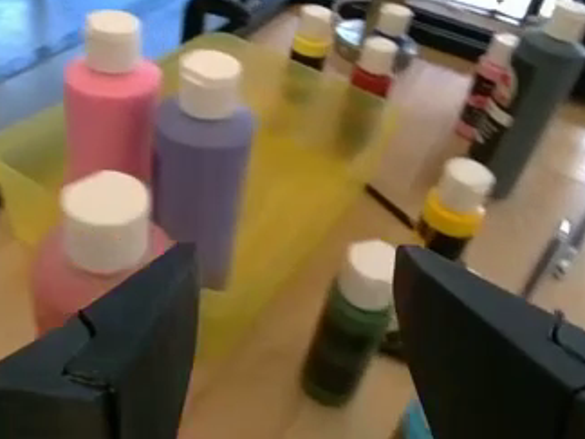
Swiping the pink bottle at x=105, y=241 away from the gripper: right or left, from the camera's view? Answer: left
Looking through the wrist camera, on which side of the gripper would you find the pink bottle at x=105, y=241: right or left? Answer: left
